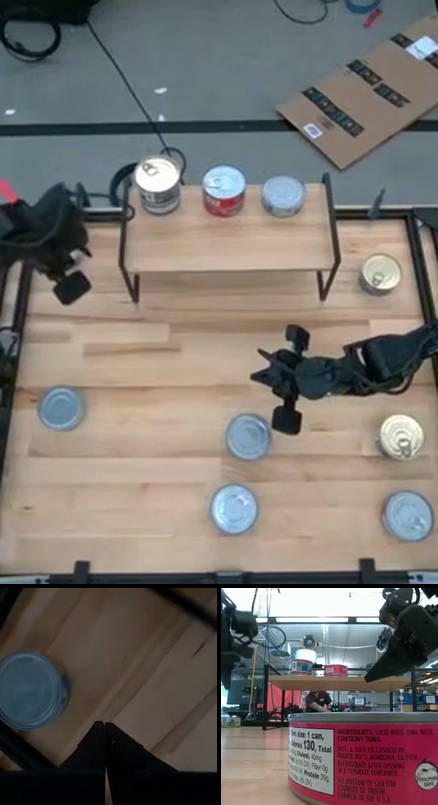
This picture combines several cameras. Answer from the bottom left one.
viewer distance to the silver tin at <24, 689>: 0.210 metres
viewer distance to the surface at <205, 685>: 0.214 metres
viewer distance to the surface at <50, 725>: 0.238 metres
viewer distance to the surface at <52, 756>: 0.242 metres
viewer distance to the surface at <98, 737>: 0.083 metres
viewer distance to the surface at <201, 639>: 0.210 metres
